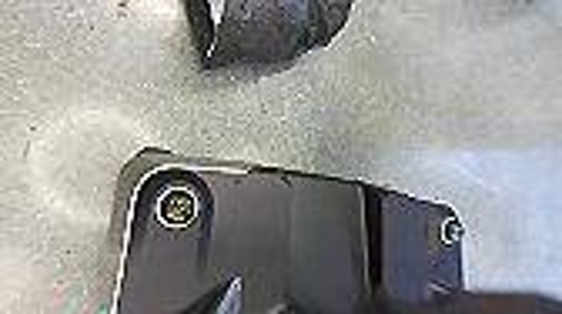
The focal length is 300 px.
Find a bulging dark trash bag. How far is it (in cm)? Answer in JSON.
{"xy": [249, 31], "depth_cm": 55.9}
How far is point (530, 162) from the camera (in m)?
1.35
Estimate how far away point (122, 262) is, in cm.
36.7
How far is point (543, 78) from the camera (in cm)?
141.8
